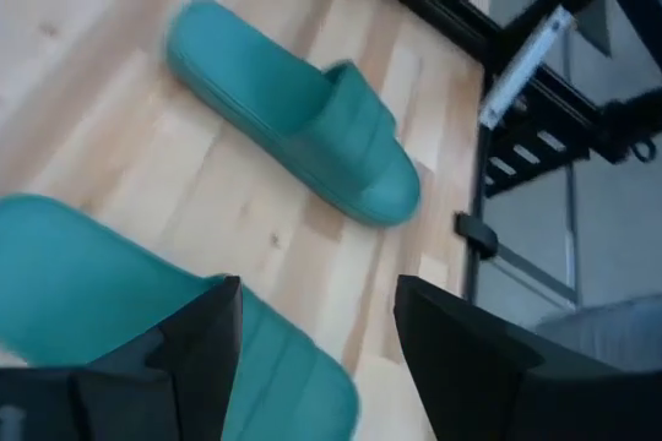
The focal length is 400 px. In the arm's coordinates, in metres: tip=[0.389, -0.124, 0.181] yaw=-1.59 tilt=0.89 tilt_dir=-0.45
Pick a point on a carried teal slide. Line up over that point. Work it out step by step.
Carried teal slide: at (357, 153)
Spot straight below the gripper: (170, 359)
Error right in the image ≈ 0.114 m
Error up in the image ≈ 0.156 m
Image right, in the arm's axes = (cos(yaw), sin(yaw)) = (cos(-1.59), sin(-1.59)) = (-0.019, -1.000)
Image up, in the arm's axes = (-sin(yaw), cos(yaw)) = (1.000, -0.019)
Move = error right × image right + error up × image up = 0.114 × (-0.019, -1.000) + 0.156 × (1.000, -0.019) = (0.154, -0.117) m
New position = tip + move = (0.389, -0.124) + (0.154, -0.117) = (0.543, -0.241) m
Distance to move = √(0.154² + (-0.117)²) = 0.193 m
Lined up to begin with (within 0.02 m)? 0.193 ≥ 0.02, so no
